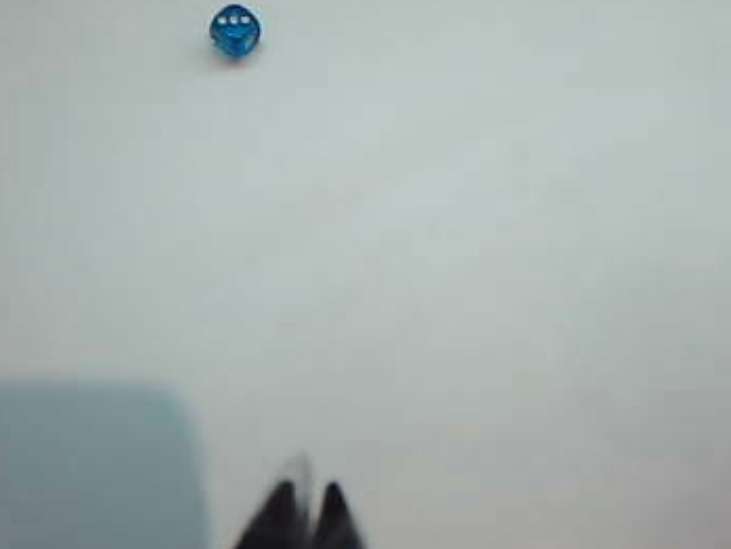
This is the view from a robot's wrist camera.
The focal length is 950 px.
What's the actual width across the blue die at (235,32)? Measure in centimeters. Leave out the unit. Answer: 1.6
